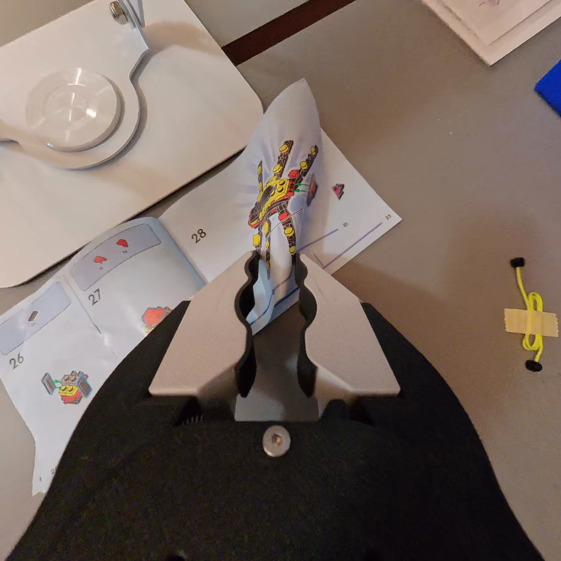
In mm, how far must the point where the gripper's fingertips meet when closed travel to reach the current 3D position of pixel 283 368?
71

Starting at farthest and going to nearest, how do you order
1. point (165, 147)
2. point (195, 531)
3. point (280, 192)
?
point (165, 147), point (280, 192), point (195, 531)

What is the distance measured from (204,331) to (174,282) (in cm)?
7.6

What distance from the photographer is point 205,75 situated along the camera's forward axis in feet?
0.574

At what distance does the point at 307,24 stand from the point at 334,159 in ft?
0.389

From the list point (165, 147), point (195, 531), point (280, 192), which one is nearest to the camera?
point (195, 531)

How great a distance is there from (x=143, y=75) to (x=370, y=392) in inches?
9.70

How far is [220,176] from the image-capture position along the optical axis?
15.9 cm

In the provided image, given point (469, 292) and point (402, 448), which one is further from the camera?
point (469, 292)

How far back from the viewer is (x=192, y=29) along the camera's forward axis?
18.0cm

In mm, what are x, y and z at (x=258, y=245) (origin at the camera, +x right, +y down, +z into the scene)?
(-14, -22, 147)

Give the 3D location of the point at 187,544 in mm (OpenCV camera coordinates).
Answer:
(-15, 42, 38)

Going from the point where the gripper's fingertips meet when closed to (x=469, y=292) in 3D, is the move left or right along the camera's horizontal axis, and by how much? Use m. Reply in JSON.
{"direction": "right", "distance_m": 0.129}

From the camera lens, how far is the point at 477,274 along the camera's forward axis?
16.2 cm

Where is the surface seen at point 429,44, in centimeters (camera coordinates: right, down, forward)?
(11.8, -18.7, 18.7)

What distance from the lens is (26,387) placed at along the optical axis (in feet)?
0.458

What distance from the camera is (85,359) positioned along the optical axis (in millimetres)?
138

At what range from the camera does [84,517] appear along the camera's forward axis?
0.132 feet

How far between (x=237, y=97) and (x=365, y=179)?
0.112 metres

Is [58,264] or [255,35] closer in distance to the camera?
[58,264]

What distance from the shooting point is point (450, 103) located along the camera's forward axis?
18.0 cm

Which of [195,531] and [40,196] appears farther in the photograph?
[40,196]

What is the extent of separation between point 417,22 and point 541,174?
0.154 metres

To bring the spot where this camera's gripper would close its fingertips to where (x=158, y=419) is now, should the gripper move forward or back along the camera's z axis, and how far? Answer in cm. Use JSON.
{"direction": "back", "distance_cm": 9.5}

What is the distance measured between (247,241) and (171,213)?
0.180ft

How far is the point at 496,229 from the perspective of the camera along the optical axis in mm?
166

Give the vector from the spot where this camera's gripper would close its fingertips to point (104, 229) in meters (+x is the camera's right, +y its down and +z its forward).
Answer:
(-0.118, -0.020, 0.005)
